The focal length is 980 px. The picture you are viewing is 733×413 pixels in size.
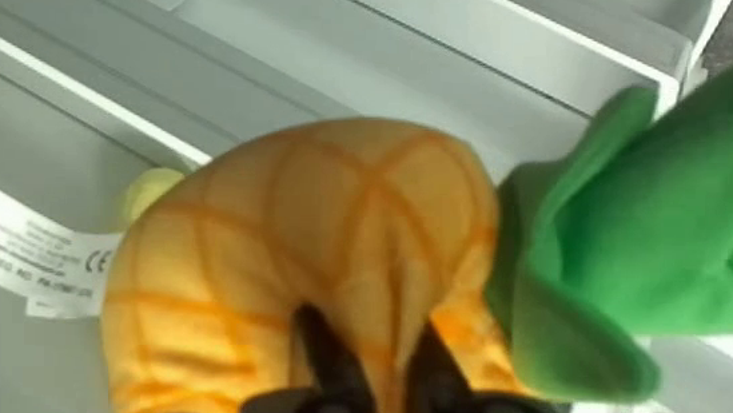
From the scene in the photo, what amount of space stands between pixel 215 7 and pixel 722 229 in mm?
700

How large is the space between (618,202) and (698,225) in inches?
0.52

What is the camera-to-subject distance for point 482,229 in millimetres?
187

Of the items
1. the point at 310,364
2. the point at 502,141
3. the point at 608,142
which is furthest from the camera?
the point at 502,141

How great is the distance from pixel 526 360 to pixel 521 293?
0.01 metres

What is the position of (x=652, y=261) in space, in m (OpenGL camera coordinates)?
(0.049, -0.010, -0.184)

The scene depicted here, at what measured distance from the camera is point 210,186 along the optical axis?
0.18 metres

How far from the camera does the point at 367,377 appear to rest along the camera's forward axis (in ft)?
0.50

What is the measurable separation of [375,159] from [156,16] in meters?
0.30

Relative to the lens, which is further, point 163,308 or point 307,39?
point 307,39

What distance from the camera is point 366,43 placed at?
810 mm

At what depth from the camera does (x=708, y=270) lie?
186 mm

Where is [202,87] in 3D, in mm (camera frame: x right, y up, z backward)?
(-71, 52, -422)

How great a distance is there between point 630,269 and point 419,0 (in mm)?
604

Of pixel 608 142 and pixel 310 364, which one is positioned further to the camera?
pixel 608 142

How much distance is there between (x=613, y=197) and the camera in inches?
7.41

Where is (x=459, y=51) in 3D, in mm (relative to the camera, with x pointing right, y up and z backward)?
(69, 119, -789)

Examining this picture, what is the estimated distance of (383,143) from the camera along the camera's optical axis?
18.4 cm

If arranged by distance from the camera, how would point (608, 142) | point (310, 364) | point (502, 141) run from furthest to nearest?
point (502, 141)
point (608, 142)
point (310, 364)

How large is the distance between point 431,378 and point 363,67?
0.69 m

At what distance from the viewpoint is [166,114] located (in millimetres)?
396

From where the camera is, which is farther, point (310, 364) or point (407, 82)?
point (407, 82)

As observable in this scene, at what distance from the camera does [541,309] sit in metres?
0.18
